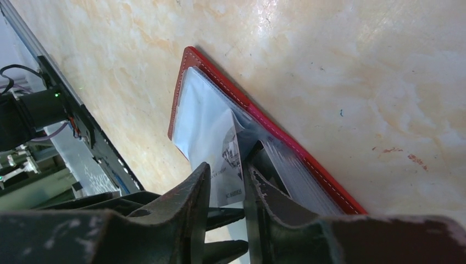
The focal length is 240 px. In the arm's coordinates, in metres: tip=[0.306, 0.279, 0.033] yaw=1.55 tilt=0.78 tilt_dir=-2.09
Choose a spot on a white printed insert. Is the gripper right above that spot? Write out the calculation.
White printed insert: at (229, 159)
Spot straight below the gripper: (226, 166)
Offset right in the image ~ 0.003 m
Offset up in the image ~ 0.006 m
Image right, in the arm's axes = (cos(yaw), sin(yaw)) = (cos(1.55), sin(1.55)) = (0.021, 1.000)
Image up, in the arm's axes = (-sin(yaw), cos(yaw)) = (-1.000, 0.021)
Move = offset right * image right + offset up * image up = 0.003 * (0.021, 1.000) + 0.006 * (-1.000, 0.021) = (-0.006, 0.003) m
Target = tip + move = (0.306, 0.279) + (-0.006, 0.003) = (0.300, 0.282) m
Length of the move = sqrt((-0.006)**2 + 0.003**2) = 0.007 m
Lined up (within 0.02 m)? 0.007 < 0.02, so yes
